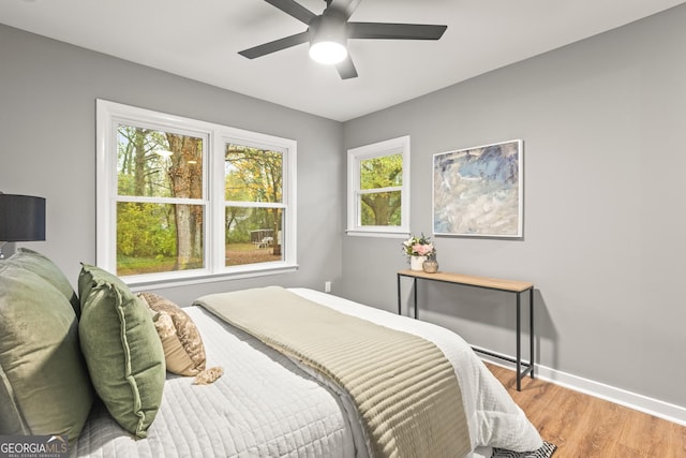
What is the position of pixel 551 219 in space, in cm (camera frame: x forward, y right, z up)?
(260, 163, 8)

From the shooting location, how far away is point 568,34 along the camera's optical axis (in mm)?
2373

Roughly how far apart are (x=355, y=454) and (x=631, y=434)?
1888mm

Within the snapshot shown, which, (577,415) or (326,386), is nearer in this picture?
(326,386)

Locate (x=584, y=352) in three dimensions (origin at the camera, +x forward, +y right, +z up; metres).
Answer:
(2.46, 1.78, -0.91)

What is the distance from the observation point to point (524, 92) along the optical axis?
9.00 feet

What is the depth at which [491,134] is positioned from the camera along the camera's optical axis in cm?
295

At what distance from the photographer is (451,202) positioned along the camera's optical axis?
3203 millimetres

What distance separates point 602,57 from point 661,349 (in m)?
2.01

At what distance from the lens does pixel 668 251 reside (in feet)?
6.93

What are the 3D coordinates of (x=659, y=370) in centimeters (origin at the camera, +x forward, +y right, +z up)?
(215, 204, -91)

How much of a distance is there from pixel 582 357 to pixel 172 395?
8.93ft

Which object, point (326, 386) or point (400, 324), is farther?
point (400, 324)

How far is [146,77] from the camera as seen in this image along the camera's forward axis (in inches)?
113

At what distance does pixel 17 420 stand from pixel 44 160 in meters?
2.33

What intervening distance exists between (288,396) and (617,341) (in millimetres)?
2394

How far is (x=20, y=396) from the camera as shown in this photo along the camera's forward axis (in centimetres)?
82

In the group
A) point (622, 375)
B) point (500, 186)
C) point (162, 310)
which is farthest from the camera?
point (500, 186)

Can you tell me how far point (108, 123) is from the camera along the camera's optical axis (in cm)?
270

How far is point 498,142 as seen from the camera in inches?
114

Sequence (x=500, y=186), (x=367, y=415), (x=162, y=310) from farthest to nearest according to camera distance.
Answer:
(x=500, y=186) > (x=162, y=310) > (x=367, y=415)

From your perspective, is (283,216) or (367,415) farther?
(283,216)

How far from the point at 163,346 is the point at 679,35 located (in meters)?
3.34
